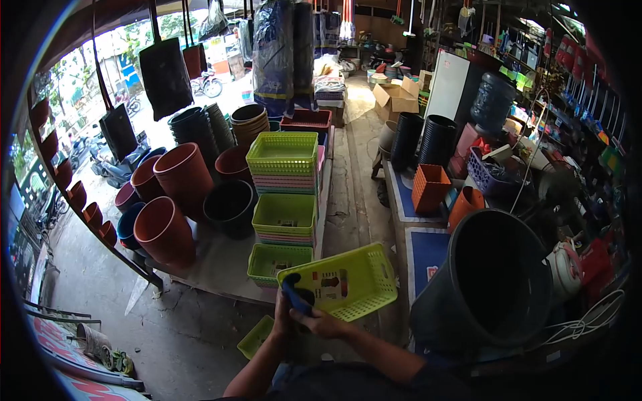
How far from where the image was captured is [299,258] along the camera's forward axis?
93.3cm

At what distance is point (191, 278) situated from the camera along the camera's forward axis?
0.97 meters

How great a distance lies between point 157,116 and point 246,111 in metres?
0.88

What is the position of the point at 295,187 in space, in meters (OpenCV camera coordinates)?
(-0.120, -0.070, 0.907)

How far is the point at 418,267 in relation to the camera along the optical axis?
1053 millimetres

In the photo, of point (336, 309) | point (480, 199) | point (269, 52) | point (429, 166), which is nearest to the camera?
point (269, 52)

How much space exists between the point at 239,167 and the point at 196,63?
92.5 cm

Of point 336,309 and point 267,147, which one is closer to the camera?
point 336,309

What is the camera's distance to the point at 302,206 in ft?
3.11

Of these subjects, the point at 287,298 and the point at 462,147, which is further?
the point at 462,147

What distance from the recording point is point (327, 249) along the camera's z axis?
152.3 cm

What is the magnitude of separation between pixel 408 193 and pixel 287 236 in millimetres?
964

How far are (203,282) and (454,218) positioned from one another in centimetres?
151.7

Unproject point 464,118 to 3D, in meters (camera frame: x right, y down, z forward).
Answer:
(1.010, -0.603, 1.115)

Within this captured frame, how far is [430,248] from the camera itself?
3.775 feet

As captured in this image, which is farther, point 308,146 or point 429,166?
point 429,166

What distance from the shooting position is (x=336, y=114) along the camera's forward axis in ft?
8.63

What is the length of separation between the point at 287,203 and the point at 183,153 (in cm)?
67.0

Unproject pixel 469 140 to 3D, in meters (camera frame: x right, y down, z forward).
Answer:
(1.025, -0.434, 1.116)

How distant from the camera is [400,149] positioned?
147.6cm

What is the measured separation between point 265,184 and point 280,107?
480mm

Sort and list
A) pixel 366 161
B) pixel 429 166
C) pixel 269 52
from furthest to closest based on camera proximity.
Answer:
1. pixel 366 161
2. pixel 429 166
3. pixel 269 52

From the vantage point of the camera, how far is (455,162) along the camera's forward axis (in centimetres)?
132.1
